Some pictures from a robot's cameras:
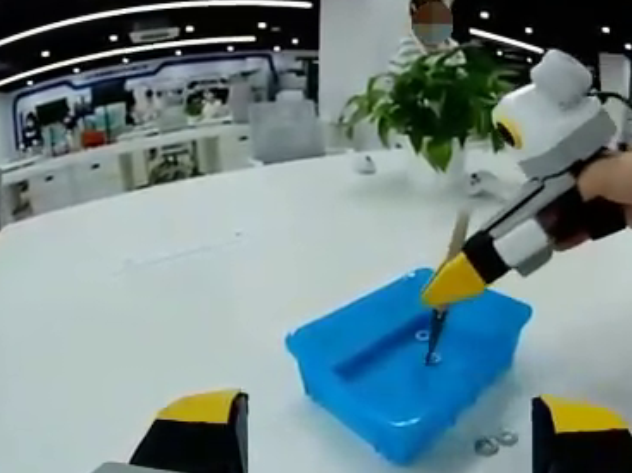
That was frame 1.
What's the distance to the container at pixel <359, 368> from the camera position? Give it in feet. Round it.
1ft
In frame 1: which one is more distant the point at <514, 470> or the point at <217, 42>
The point at <217, 42>
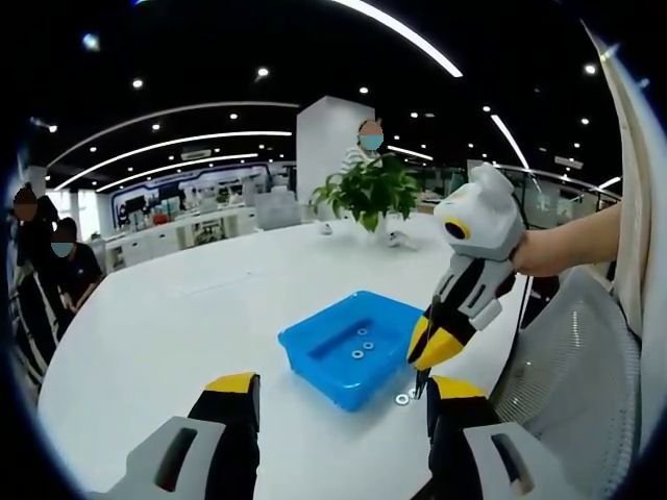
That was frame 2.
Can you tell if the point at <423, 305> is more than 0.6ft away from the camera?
Yes
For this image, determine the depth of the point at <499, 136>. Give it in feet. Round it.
10ft
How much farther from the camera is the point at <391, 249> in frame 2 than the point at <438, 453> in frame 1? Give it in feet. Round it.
2ft
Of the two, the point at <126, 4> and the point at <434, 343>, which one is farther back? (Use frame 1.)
The point at <126, 4>
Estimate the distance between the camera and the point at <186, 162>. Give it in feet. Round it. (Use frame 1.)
15ft
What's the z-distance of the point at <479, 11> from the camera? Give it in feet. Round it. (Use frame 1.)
12ft
